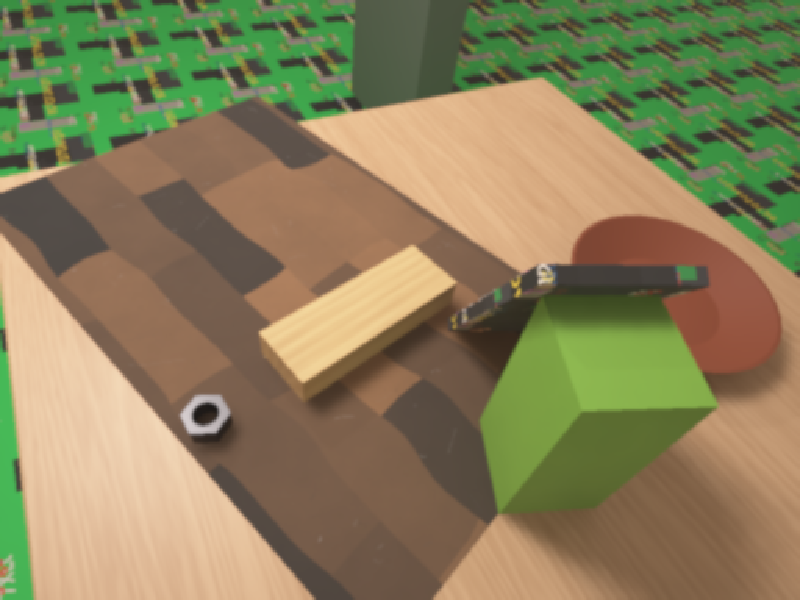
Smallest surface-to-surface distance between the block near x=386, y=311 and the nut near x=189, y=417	4.2 cm
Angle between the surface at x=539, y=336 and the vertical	0 degrees
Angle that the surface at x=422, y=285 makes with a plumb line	90 degrees
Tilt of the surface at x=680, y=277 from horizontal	31 degrees
